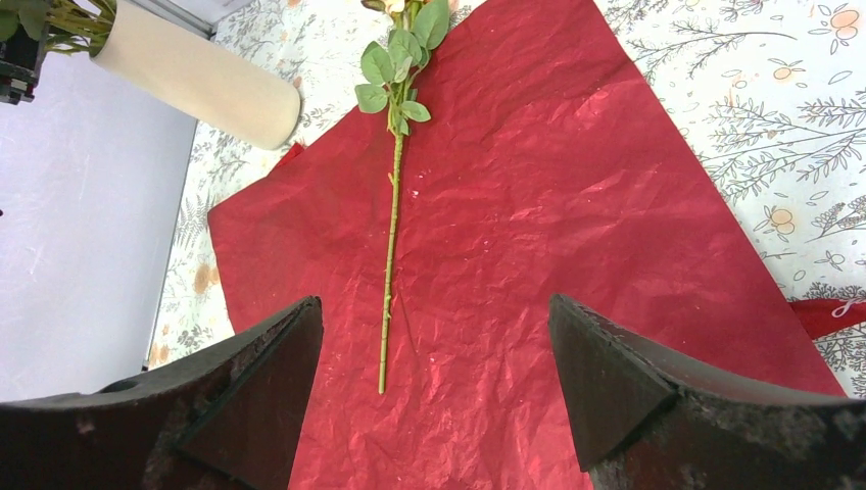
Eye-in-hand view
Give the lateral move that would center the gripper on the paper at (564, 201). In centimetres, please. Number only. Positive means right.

10

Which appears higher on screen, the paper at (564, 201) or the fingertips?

the paper at (564, 201)

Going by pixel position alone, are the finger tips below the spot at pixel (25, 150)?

yes

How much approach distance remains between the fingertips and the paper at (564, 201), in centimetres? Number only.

18

